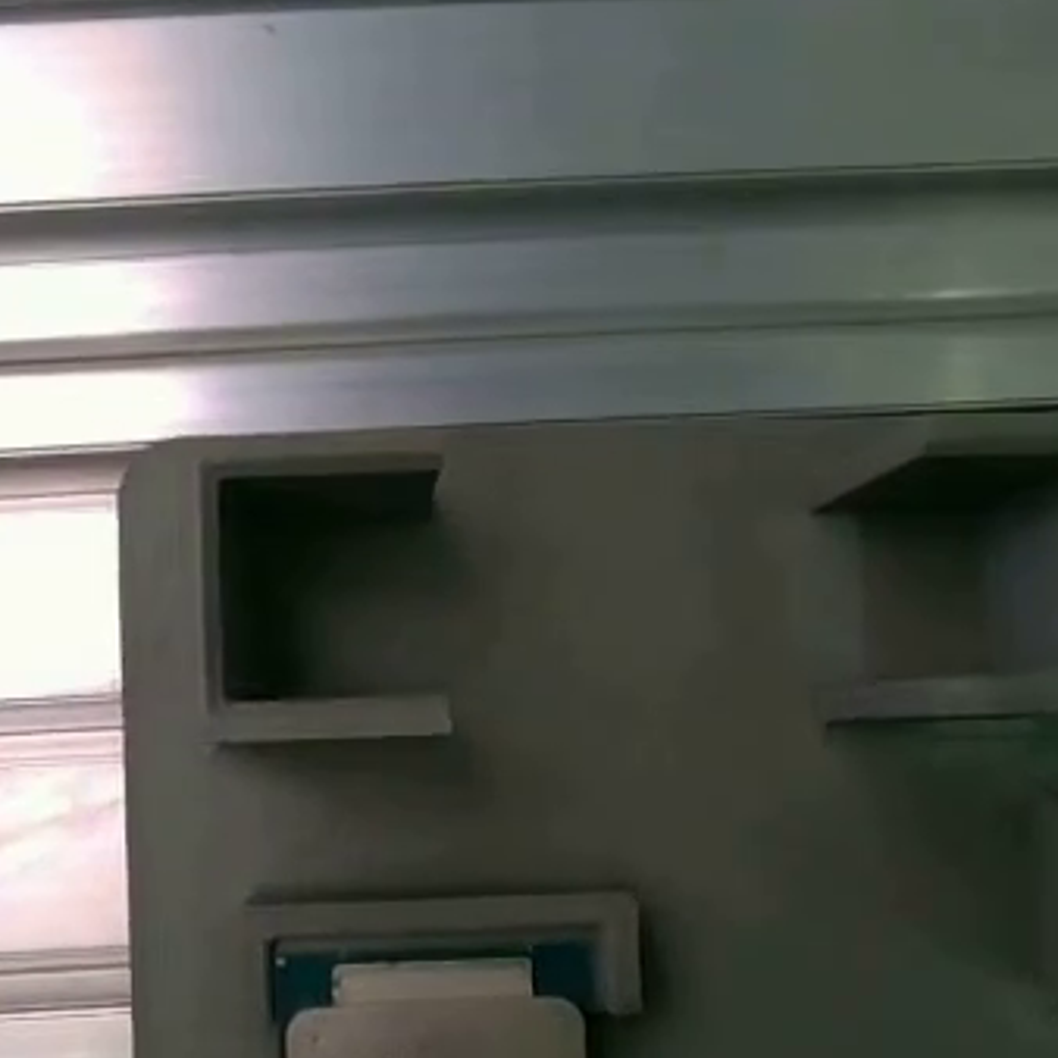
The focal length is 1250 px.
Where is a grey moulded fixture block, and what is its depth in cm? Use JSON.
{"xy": [990, 574], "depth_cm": 19.0}
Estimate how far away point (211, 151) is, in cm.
20.1
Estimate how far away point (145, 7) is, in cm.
20.3
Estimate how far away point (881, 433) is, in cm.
19.6
